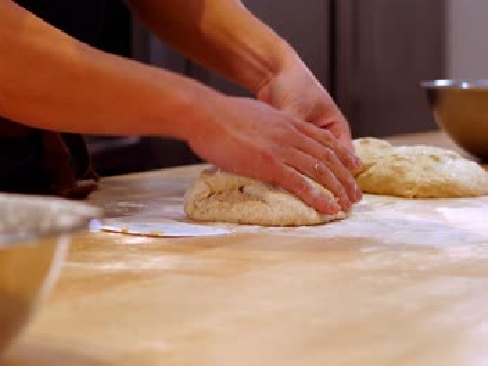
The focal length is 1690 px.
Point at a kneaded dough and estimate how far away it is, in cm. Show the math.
Position in the image: (248, 203)
Endpoints: (186, 193), (345, 216)
Size in the image = √((345 − 186)² + (216 − 193)²) = 161 px
Real size ≈ 16.5 cm
Distance = focal length × real size ÷ size in the image = 1690 × 16.5 ÷ 161 = 173.2 cm
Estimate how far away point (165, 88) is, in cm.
162.1
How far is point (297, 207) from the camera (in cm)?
170.2
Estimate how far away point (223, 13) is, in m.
2.018
